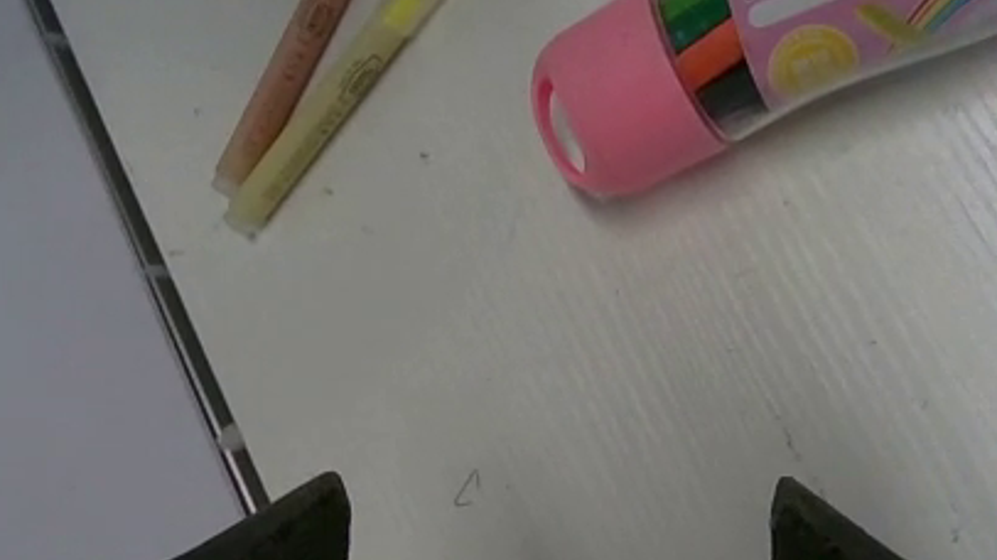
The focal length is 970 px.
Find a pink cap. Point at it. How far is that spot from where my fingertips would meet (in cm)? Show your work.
Where the fingertips would meet: at (556, 500), depth: about 14.9 cm
Pink cap: at (622, 121), depth: about 21.7 cm
Forward = object depth - fingertip depth = 21.7 - 14.9 = 6.8 cm
Right of the fingertips: about 1.2 cm
Down from the fingertips: about -7.8 cm
Total distance = sqrt(forward^2 + right^2 + down^2) = sqrt(6.8^2 + 1.2^2 + (-7.8)^2) = 10.4 cm
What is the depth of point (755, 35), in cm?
20.3
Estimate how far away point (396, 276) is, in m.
0.283
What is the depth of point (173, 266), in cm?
31.7
